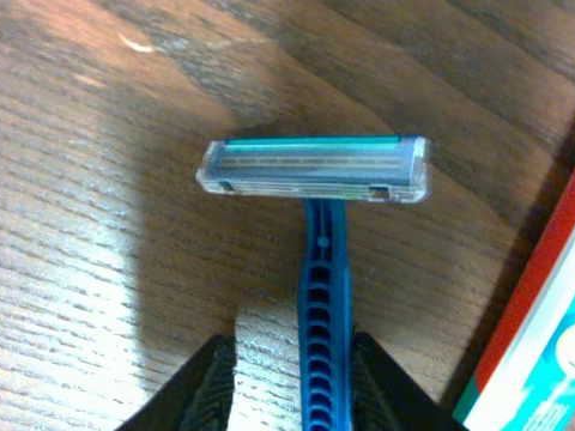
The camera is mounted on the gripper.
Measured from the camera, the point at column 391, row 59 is 8.6 cm away.
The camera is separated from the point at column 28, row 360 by 9.3 cm.
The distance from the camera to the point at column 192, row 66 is 8.3 cm.
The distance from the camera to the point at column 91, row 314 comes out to 9.2 cm.
